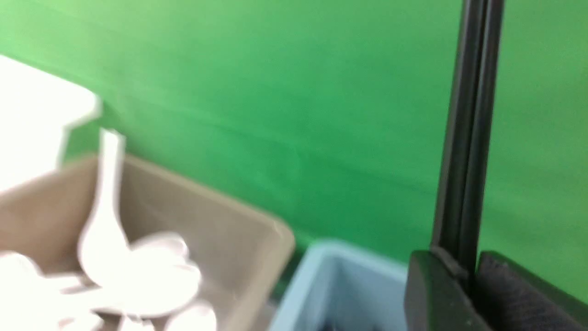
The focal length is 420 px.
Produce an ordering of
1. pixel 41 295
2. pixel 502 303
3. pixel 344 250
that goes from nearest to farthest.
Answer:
1. pixel 502 303
2. pixel 41 295
3. pixel 344 250

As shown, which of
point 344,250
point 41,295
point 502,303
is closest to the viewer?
point 502,303

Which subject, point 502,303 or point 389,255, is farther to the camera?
point 389,255

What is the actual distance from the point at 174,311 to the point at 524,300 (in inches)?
13.15

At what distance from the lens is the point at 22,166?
382mm

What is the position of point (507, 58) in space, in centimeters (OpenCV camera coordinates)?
(15.0, -8.4, 30.6)

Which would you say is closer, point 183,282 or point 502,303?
point 502,303

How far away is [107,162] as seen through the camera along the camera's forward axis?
0.420 meters

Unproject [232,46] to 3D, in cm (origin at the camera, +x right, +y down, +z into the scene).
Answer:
(-6.4, -11.5, 38.0)

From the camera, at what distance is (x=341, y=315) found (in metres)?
0.398

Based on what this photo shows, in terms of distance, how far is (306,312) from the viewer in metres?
0.331

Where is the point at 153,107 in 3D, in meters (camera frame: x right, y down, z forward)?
(-0.154, -0.068, 0.431)

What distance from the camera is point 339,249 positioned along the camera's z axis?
39.4 cm

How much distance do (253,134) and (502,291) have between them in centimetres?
32.8

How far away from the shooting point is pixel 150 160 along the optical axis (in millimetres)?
454

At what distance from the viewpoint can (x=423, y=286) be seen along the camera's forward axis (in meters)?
0.091

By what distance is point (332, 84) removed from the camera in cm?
36.0

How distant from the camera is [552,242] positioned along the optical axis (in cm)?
33.8

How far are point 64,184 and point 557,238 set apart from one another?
16.81 inches

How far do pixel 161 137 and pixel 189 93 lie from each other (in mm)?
63

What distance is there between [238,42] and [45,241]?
24.4 centimetres

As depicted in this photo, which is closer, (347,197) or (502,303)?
(502,303)

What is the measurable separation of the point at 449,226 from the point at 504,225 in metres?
0.255
